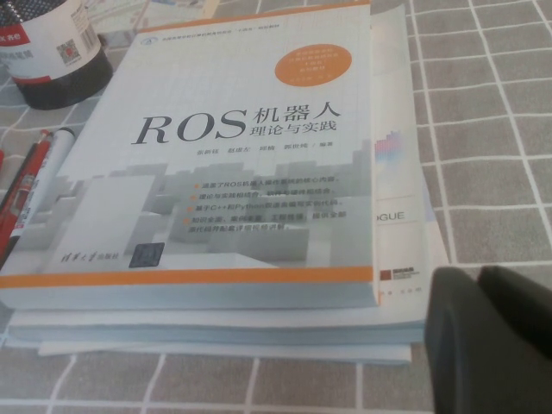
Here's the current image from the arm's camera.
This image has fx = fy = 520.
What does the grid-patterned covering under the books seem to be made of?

It seems to be made of fabric.

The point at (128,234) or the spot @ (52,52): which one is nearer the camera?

point at (128,234)

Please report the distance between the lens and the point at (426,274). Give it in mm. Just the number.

235

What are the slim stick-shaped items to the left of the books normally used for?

They look like pens, which are normally used for writing.

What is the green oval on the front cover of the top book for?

The oval is orange, not green.

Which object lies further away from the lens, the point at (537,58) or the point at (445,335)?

point at (537,58)

